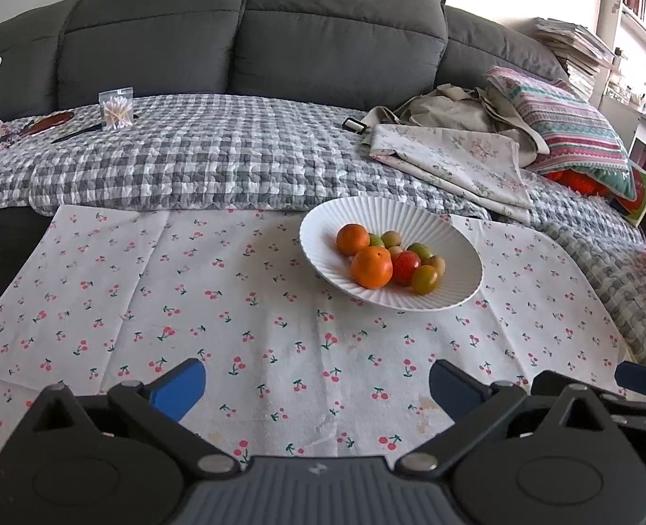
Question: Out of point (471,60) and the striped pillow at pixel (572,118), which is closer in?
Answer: The striped pillow at pixel (572,118) is closer.

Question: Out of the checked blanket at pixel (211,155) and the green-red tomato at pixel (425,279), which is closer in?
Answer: The green-red tomato is closer.

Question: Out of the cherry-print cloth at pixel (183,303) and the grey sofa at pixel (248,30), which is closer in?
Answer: The cherry-print cloth is closer.

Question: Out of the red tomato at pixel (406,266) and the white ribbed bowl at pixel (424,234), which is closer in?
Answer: The red tomato is closer.

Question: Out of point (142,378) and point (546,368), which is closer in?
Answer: Point (142,378) is closer.

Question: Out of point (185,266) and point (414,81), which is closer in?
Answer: Point (185,266) is closer.

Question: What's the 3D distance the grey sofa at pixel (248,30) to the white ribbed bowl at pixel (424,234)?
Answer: Straight line: 795mm.

